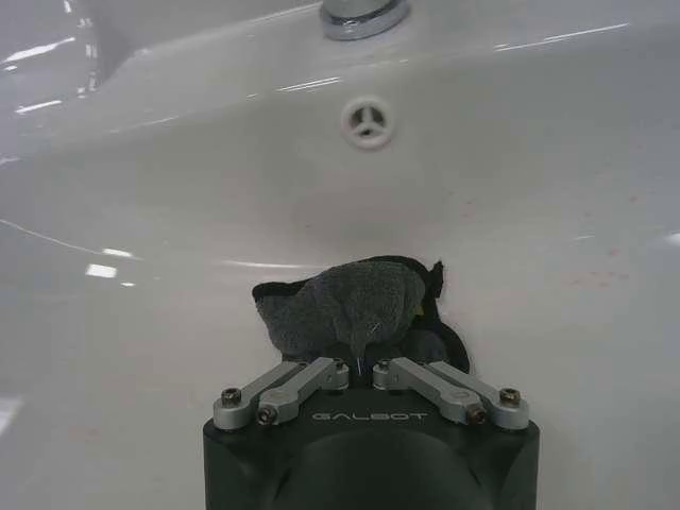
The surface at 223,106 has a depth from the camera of 9 inches.
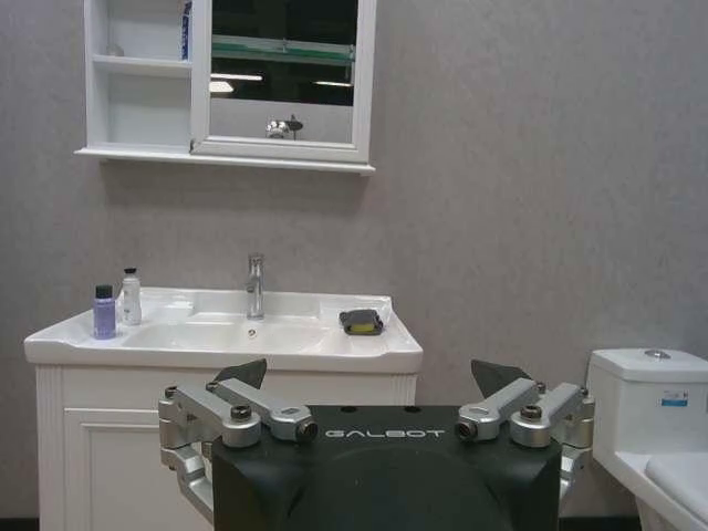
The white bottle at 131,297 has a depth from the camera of 44 inches.
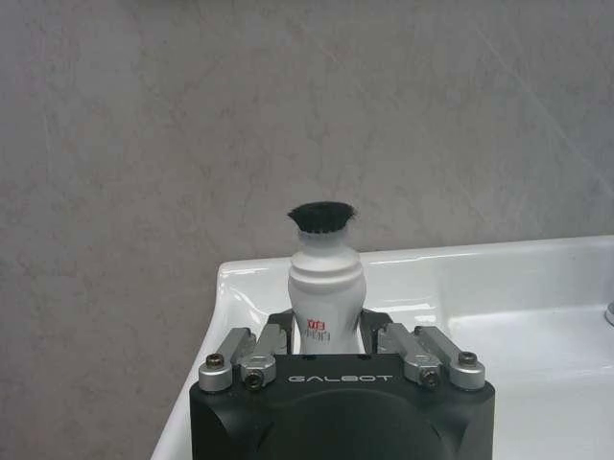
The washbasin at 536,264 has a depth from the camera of 15 inches.
